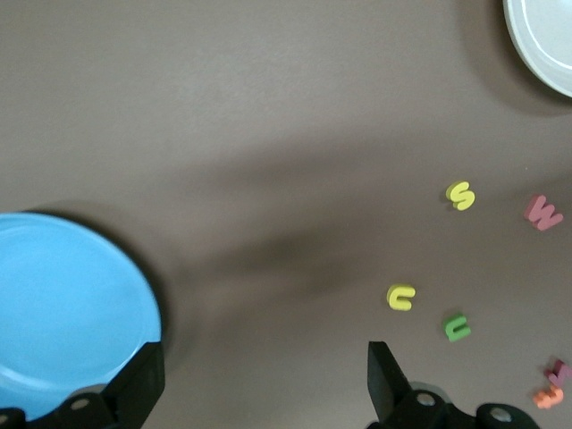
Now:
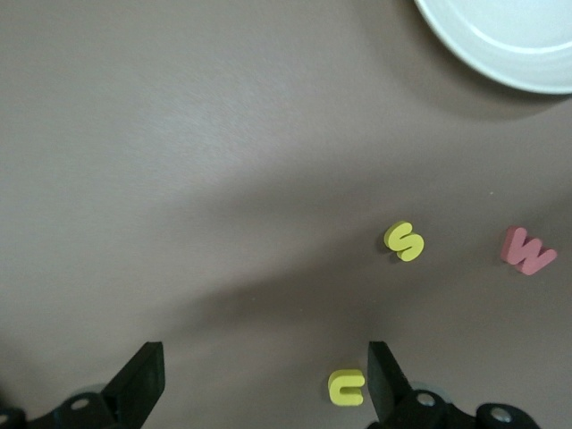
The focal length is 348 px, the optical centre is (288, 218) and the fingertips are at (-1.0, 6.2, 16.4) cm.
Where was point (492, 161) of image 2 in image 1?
[532, 144]
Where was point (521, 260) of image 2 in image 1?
[538, 219]
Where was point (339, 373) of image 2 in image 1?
[397, 285]
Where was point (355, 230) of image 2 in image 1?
[427, 183]
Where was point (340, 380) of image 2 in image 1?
[398, 290]
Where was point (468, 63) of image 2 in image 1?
[535, 72]
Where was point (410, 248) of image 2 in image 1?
[464, 201]
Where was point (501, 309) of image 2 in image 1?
[517, 254]
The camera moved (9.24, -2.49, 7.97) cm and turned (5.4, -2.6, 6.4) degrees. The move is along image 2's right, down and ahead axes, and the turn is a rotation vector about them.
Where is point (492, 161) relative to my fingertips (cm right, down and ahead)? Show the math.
In image 1: (532, 144)
Lens distortion: small
With the camera's turn undone = (532, 144) rotated by (-5.4, 2.6, -6.4) degrees = (543, 148)
Disparity in x = 543 - 492 = 51 px
Pixels from centre = 543 - 288 = 255 px
Depth = (focal length · move right - pixels from centre · move ahead) / disparity = (348 · 9.24 - 255 · 7.97) / 51 = (3215.52 - 2032.35) / 51 = 1183.17 / 51 = 23.2 cm
Right of the camera ≈ 13.7 cm
Down from the camera ≈ -3.9 cm
From the fingertips = (right, down, depth) - fingertips = (13.7, -3.9, 23.2) - (-1.0, 6.2, 16.4) = (14.7, -10.1, 6.8) cm
Between the fingers? no
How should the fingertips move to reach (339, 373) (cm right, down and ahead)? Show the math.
In image 1: (397, 285)
Lens distortion: small
With the camera's turn undone = (397, 285) rotated by (-5.4, 2.6, -6.4) degrees = (426, 307)
Disparity in x = 426 - 339 = 87 px
Pixels from centre = 426 - 288 = 138 px
Depth = (focal length · move right - pixels from centre · move ahead) / disparity = (348 · 9.24 - 138 · 7.97) / 87 = (3215.52 - 1099.86) / 87 = 2115.66 / 87 = 24.3 cm
Right of the camera = (x - centre x) · depth / focal length = (339 - 288) · 24.3 / 348 = 3.6 cm
Down from the camera = (y - centre y) · depth / focal length = (373 - 218) · 24.3 / 348 = 10.8 cm
From the fingertips = (right, down, depth) - fingertips = (3.6, 10.8, 24.3) - (-1.0, 6.2, 16.4) = (4.6, 4.6, 7.9) cm
Between the fingers? no
